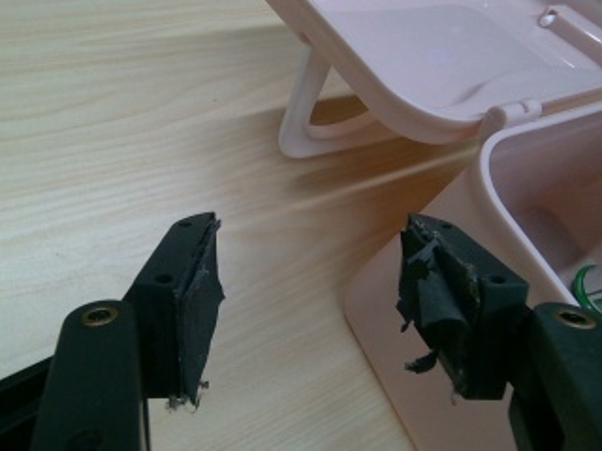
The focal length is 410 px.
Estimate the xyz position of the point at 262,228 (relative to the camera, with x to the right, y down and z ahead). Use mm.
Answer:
(-23, 2, 243)

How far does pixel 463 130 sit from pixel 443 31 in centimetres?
12.9

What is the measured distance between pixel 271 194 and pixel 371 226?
0.068 metres

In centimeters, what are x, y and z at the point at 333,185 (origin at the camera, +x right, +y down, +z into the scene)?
(2.1, -2.7, 27.6)

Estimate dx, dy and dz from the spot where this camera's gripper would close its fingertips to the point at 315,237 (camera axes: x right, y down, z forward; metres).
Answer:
(0.006, 0.000, 0.137)

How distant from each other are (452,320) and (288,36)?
1.031 feet

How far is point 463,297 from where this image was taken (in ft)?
0.266

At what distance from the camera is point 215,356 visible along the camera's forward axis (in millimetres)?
200

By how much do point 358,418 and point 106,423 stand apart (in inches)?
7.23

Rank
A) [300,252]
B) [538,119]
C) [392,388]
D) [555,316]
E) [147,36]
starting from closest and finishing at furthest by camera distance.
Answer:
1. [555,316]
2. [538,119]
3. [392,388]
4. [300,252]
5. [147,36]

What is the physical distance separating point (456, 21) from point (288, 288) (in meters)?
0.196

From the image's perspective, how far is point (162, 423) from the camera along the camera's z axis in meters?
0.179

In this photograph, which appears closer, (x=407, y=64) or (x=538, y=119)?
(x=538, y=119)

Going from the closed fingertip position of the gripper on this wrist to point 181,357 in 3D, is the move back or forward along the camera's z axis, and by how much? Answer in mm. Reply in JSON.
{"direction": "back", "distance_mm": 41}

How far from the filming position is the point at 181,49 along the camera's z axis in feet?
0.963

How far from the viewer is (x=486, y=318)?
0.076 m

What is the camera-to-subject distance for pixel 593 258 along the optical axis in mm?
310

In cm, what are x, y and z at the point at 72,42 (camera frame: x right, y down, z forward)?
(-15.5, -12.5, 26.6)

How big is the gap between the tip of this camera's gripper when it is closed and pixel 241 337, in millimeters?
112

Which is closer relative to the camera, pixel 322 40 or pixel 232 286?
pixel 322 40

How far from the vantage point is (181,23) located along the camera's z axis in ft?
1.008

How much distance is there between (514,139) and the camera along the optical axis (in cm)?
14.9

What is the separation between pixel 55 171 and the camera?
0.718 ft

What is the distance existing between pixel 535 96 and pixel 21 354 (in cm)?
25.5

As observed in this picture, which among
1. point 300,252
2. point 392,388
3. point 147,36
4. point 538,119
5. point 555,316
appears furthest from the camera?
point 147,36

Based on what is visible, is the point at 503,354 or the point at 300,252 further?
the point at 300,252

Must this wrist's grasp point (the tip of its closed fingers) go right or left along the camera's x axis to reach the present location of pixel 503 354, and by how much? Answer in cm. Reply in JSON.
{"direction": "right", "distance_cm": 3.5}
